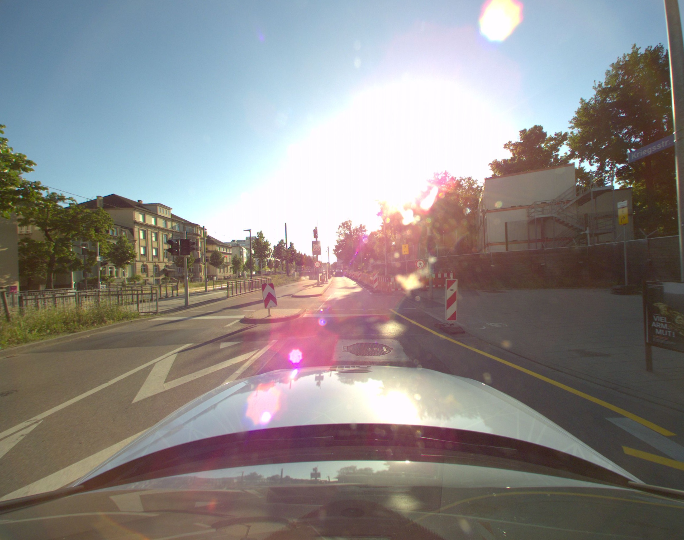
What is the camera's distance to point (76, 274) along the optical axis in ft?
135

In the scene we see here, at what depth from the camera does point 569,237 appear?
64.5 feet

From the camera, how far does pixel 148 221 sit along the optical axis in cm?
5717

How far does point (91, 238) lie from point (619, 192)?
66.6 meters

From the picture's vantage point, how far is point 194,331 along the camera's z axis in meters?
6.68

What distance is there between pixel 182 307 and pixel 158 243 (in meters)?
61.3

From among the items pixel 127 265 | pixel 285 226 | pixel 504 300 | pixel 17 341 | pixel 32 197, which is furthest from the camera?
pixel 285 226

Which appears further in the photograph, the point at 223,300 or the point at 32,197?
the point at 223,300

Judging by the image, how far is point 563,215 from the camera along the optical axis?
781 inches

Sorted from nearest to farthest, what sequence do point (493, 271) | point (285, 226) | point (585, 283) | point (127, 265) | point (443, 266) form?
point (585, 283) < point (493, 271) < point (443, 266) < point (127, 265) < point (285, 226)

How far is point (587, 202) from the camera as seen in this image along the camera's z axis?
1126 inches

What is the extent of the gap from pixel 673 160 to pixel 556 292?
33.3ft

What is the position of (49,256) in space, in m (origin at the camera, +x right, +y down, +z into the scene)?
(-37.13, -1.49, 31.94)

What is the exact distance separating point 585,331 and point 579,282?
10252mm

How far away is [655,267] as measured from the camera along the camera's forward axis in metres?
9.99

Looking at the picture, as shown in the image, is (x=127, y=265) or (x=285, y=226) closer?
(x=127, y=265)

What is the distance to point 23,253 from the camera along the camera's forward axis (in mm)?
34338

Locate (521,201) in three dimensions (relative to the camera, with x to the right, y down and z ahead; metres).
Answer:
(14.32, -5.39, 20.93)

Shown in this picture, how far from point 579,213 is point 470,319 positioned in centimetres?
1915

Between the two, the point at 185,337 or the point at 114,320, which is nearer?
the point at 185,337

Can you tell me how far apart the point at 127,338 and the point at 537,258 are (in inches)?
717

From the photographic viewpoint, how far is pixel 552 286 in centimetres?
1329

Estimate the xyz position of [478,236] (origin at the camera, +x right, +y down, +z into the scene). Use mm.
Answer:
(19125, -4533, 37264)
